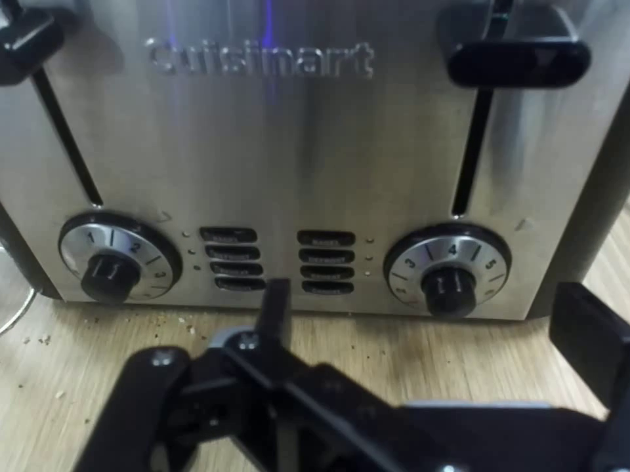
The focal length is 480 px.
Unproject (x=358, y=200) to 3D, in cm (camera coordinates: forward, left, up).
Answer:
(17.7, -1.6, 1.3)

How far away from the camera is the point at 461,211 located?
17.6 centimetres

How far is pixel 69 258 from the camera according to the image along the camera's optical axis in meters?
0.21

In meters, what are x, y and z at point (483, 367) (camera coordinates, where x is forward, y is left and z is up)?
(0.218, -0.077, -0.060)

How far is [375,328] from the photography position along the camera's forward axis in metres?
0.23

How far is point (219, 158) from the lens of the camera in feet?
0.56

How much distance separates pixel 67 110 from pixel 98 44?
29 mm

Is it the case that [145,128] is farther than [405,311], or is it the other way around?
[405,311]

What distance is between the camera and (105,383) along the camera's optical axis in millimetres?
222

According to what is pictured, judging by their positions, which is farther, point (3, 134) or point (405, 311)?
point (405, 311)

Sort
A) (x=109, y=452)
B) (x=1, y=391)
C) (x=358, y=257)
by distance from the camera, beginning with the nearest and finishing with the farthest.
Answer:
(x=109, y=452) < (x=358, y=257) < (x=1, y=391)

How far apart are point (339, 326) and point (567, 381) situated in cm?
10.6

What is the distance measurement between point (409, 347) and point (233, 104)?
5.47 inches

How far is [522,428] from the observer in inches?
3.47

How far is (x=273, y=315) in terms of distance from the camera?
0.13 m

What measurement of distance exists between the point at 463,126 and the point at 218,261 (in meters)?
0.12

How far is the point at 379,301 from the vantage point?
0.717ft

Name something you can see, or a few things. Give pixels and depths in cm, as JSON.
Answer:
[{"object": "small buttons", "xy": [327, 255], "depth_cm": 19.9}]
